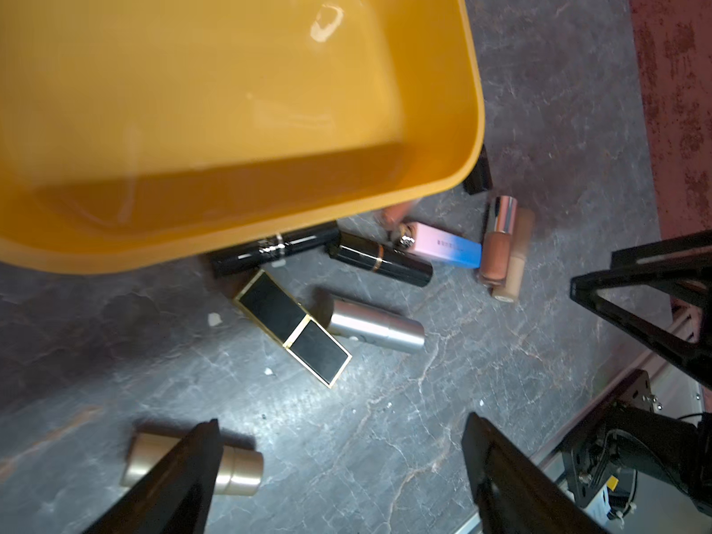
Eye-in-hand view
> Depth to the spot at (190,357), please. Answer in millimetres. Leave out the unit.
159
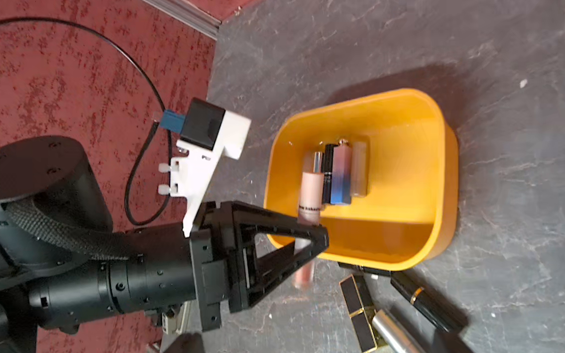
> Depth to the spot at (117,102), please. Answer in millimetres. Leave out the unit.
752
